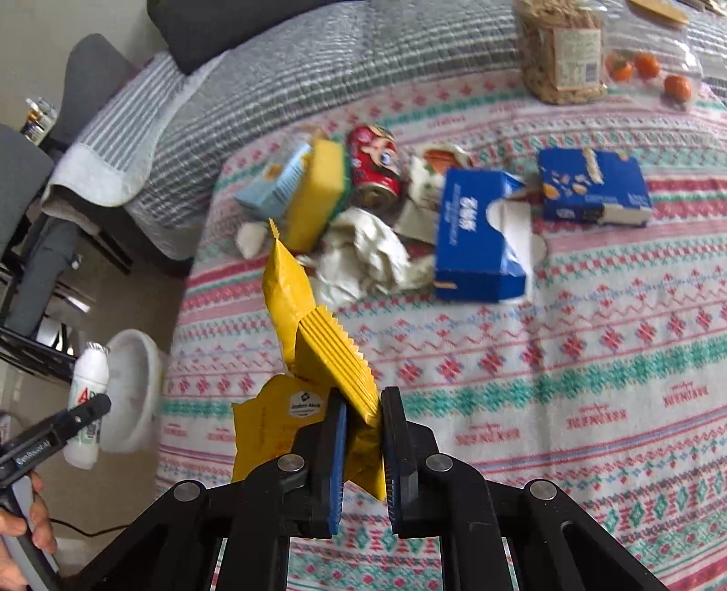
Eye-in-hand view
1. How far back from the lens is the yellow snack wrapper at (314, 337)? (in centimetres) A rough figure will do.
11 centimetres.
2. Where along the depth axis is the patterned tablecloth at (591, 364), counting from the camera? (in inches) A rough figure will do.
7 inches.
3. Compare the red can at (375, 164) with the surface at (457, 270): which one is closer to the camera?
The surface at (457, 270).
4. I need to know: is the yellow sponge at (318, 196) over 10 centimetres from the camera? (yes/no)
Yes.
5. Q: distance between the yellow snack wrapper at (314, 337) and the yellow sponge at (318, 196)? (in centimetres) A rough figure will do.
17 centimetres.
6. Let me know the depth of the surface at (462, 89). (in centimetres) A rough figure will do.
32 centimetres.
